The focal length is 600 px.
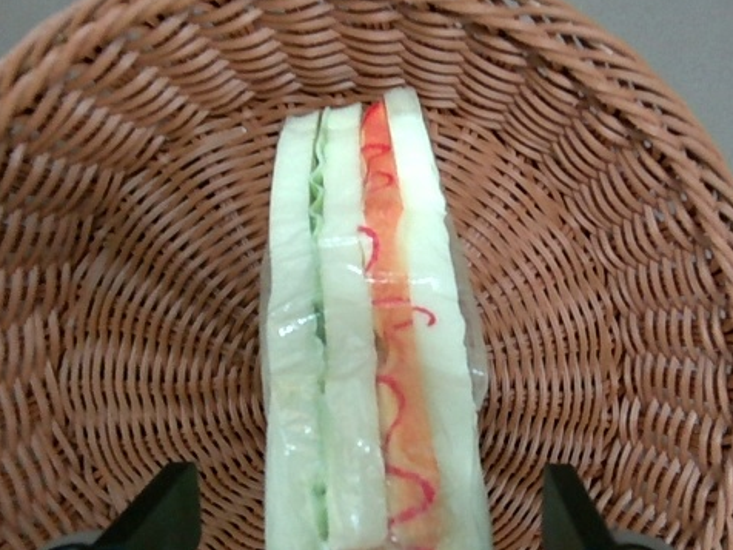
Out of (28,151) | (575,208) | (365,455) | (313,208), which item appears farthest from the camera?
(575,208)

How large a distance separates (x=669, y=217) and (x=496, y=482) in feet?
0.413

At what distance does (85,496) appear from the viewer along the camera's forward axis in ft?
0.794

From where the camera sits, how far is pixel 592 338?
0.230m

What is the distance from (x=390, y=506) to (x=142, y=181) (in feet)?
0.520

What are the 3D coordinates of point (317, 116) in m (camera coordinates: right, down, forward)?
(-0.015, -0.050, 0.193)

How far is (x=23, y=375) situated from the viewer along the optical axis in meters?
0.230

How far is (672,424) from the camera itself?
0.212m

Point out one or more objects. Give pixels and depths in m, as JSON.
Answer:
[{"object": "reddish-brown wicker basket", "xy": [94, 228], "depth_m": 0.230}, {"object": "sandwich", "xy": [368, 368], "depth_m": 0.137}]

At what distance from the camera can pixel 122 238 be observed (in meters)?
0.232

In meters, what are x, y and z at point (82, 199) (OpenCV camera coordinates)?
(-0.100, -0.027, 0.221)

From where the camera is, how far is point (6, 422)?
227 millimetres

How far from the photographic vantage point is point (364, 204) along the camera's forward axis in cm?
16.2

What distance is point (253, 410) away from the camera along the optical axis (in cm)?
23.9

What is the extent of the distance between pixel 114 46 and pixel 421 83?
0.318 feet

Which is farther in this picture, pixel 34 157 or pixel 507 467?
pixel 507 467
